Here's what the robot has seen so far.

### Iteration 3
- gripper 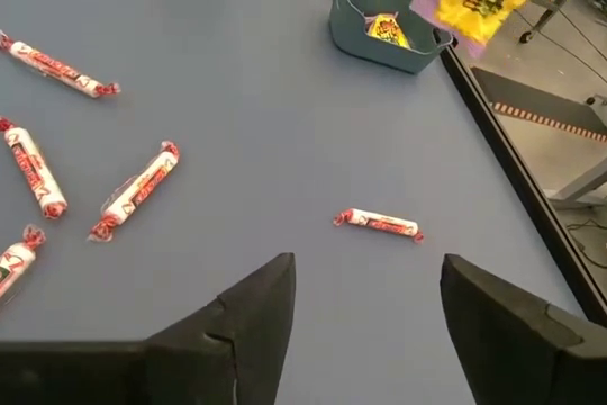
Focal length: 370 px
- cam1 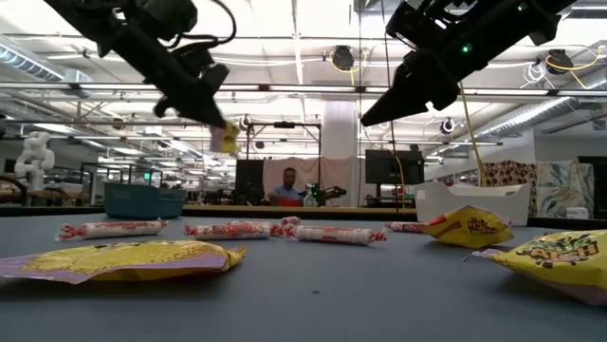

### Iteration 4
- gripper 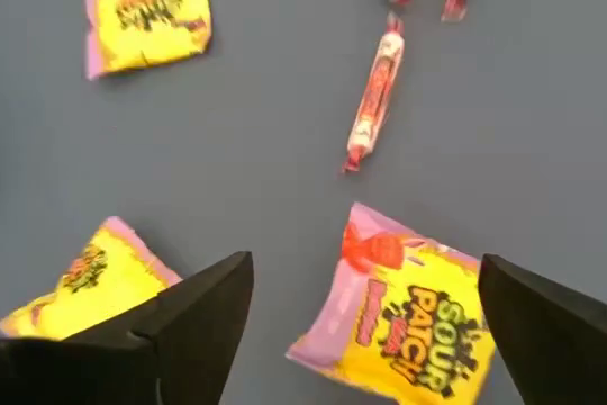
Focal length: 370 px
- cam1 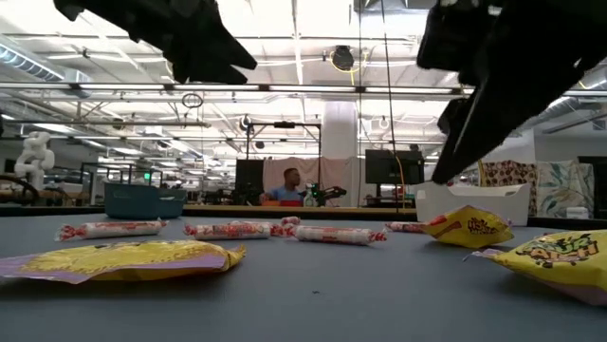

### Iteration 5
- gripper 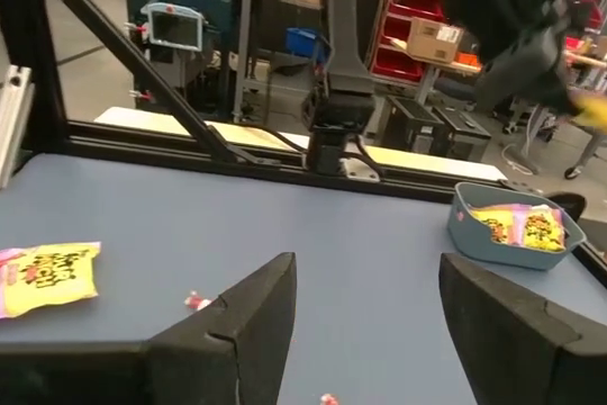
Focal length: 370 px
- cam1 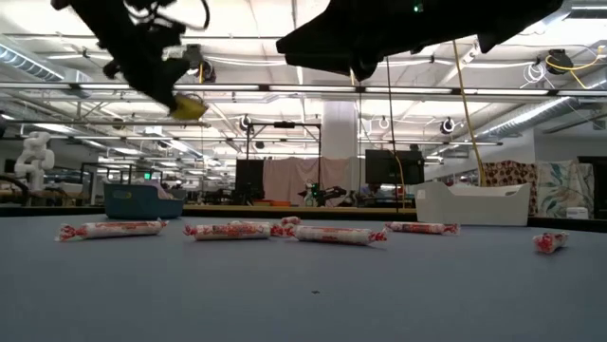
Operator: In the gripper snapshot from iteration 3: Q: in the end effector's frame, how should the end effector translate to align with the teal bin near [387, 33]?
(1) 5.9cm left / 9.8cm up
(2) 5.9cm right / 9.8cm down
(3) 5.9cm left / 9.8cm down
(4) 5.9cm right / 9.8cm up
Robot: 4
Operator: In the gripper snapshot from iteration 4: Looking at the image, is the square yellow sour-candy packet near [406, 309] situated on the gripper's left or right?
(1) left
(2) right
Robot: 2
